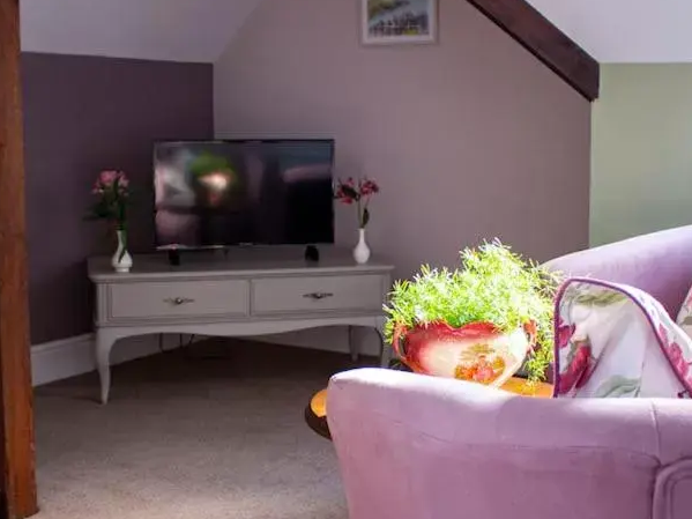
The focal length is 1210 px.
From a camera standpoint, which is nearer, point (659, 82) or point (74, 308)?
point (659, 82)

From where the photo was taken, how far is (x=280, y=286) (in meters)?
5.28

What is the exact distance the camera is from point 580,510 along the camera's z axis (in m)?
1.71

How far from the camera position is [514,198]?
5.50 meters

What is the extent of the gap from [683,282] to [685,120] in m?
0.68

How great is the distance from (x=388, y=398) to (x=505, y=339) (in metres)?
0.69

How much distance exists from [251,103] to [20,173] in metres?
2.61

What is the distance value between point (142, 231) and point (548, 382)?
3.33 metres

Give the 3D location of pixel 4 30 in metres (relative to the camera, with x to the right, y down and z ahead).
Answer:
(-1.00, -0.67, 3.55)

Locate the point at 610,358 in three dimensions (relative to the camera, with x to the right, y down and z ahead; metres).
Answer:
(0.42, 0.16, 1.92)

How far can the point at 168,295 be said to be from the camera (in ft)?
16.9

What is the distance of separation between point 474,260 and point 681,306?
5.03ft

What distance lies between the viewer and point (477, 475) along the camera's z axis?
180 cm

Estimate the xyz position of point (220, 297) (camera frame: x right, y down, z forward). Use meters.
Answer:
(-0.54, 0.16, 5.22)

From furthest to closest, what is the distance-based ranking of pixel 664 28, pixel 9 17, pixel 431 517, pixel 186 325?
pixel 186 325
pixel 664 28
pixel 9 17
pixel 431 517

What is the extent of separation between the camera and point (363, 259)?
18.0 ft

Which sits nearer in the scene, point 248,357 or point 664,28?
point 664,28

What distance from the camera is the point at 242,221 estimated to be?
556cm

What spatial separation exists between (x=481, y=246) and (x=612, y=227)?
116 centimetres

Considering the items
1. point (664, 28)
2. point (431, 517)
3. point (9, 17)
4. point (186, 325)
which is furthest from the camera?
point (186, 325)

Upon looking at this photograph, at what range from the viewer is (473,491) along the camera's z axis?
5.95 ft

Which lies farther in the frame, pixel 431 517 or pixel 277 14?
pixel 277 14

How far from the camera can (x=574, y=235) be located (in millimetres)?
5358
